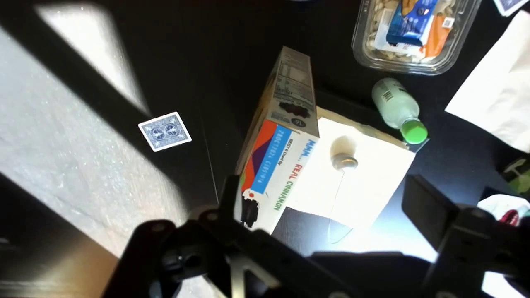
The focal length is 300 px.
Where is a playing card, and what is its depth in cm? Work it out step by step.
Location: (164, 130)
Opposite edges: (159, 116), (169, 146)
Size in pixels = sqrt((169 - 159)^2 + (146 - 116)^2) = 32 px
True size ≈ 6.4 cm
Distance = focal length * true size / size in pixels = 300 * 6.4 / 32 = 60.0 cm
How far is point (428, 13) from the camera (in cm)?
38.0
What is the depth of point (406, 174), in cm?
57.6
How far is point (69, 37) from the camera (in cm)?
52.2
